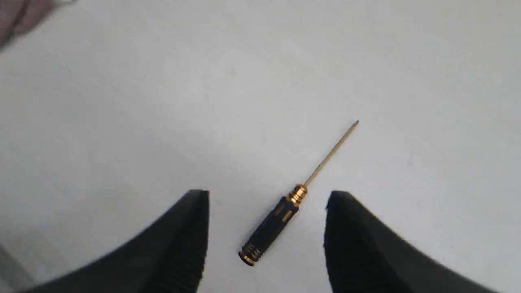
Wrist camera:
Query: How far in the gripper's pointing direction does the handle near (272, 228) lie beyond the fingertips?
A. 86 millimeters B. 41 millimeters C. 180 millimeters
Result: C
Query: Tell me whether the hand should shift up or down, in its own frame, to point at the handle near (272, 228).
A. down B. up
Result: A
